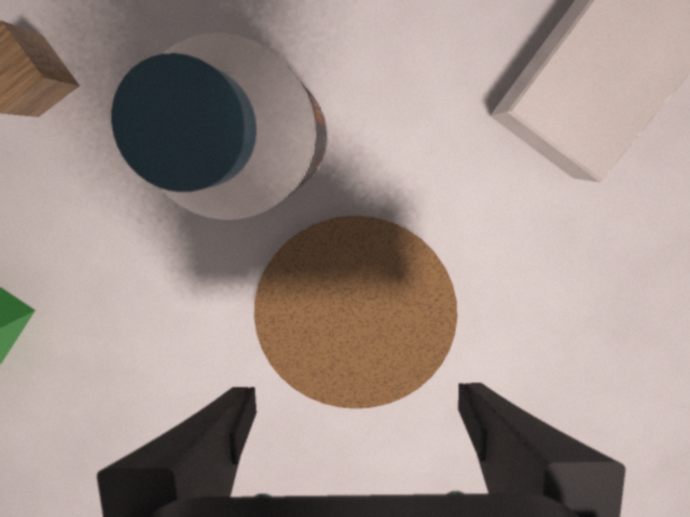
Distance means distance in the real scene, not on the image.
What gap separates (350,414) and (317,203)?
115 mm

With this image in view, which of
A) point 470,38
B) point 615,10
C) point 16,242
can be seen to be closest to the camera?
point 615,10

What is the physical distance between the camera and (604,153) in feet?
0.618

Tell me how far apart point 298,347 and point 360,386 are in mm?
39

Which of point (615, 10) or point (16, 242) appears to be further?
point (16, 242)

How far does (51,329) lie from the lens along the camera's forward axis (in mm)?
242

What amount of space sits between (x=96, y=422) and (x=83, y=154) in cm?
14.5

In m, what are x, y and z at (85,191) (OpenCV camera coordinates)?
(-0.126, -0.033, 0.225)

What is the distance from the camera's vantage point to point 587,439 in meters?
0.250

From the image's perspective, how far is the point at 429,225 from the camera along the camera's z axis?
225mm

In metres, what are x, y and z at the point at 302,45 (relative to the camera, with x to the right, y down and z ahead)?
(-0.019, -0.095, 0.207)

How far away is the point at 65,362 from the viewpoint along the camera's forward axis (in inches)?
9.71

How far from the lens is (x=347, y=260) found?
22.5 centimetres

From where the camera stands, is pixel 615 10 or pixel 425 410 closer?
pixel 615 10

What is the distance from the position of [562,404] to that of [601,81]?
16.1cm

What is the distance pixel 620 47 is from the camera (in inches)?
7.05

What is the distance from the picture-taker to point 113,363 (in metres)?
0.246
